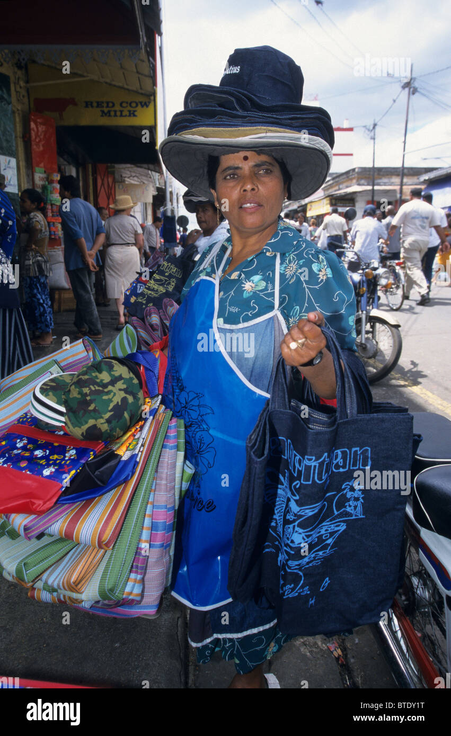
What would you say the width of the denim tote bag at x=324, y=508 is? I need it in cm. It measures about 31.8 cm.
What is the Euclidean distance between the navy blue cap at x=264, y=75 and the parked motorcycle at x=371, y=319? I need it in cm. Around 279.4 cm, point to point.
Check which of the navy blue cap at x=264, y=75 and the denim tote bag at x=324, y=508 is farther from the camera. Looks like the navy blue cap.
Looking at this photo, what's the depth of the parked motorcycle at x=371, y=319? I need it in cm. I'd say 378.5 cm.
